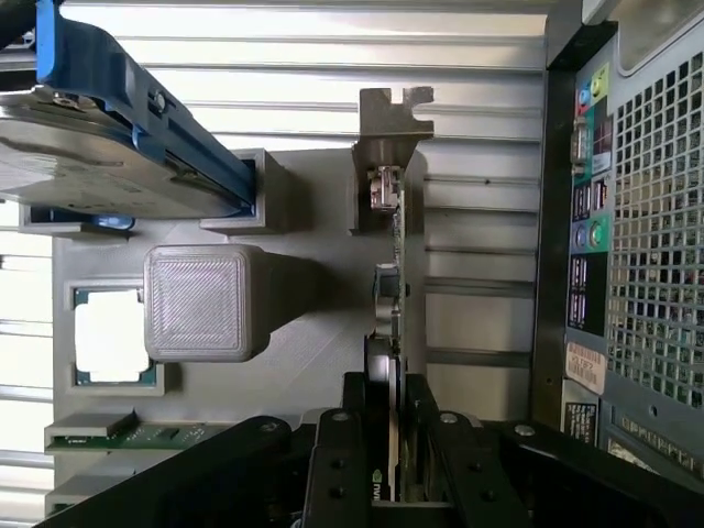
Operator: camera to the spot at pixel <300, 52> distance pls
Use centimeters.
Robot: About 25.4 cm.
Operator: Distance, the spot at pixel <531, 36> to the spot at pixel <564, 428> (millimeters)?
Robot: About 215 mm.
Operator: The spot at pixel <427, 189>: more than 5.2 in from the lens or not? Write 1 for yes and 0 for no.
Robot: 1
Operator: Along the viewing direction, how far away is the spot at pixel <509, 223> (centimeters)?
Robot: About 24.4 cm.
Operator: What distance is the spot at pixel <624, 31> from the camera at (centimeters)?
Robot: About 18.2 cm.
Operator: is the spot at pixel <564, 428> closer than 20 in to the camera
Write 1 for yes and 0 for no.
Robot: 1
